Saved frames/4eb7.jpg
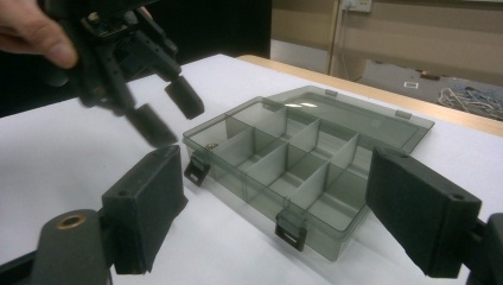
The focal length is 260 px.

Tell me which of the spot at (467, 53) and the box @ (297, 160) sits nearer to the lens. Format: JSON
{"result": "box @ (297, 160)"}
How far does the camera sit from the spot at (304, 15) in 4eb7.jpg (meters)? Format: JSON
{"result_m": 1.71}
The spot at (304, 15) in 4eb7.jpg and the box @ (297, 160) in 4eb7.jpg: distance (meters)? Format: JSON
{"result_m": 1.71}
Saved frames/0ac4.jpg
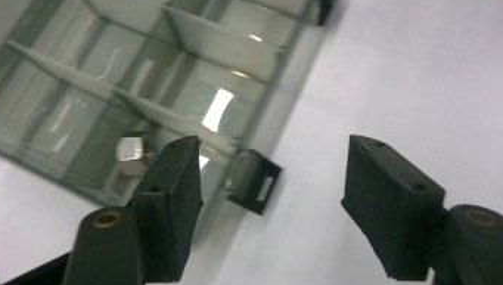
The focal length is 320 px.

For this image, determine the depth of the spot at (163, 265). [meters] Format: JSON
{"result_m": 0.07}
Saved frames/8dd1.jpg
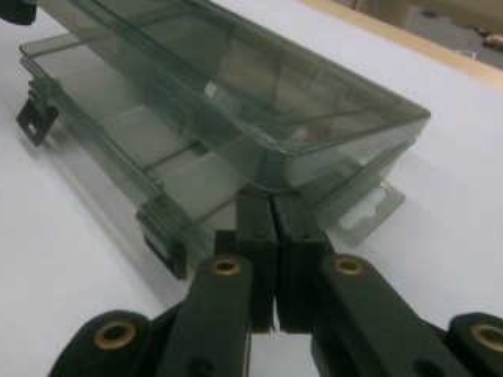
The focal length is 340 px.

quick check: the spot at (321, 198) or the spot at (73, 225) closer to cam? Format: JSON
{"result": "spot at (321, 198)"}
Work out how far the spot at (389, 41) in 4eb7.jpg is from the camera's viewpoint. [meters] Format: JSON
{"result_m": 1.48}
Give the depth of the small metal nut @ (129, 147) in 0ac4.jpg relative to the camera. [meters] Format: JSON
{"result_m": 0.16}
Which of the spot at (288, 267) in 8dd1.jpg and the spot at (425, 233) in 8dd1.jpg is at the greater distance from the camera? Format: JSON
{"result": "spot at (425, 233) in 8dd1.jpg"}
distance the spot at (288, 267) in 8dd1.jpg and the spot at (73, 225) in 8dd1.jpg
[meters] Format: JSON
{"result_m": 0.13}
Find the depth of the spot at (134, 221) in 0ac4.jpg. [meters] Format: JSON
{"result_m": 0.06}
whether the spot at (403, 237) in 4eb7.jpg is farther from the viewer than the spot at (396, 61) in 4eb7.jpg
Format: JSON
{"result": false}
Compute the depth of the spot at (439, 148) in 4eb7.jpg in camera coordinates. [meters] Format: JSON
{"result_m": 0.32}
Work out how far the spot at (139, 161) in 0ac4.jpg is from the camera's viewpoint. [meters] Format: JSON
{"result_m": 0.16}
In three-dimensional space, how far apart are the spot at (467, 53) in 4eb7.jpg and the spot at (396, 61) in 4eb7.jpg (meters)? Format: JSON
{"result_m": 0.32}
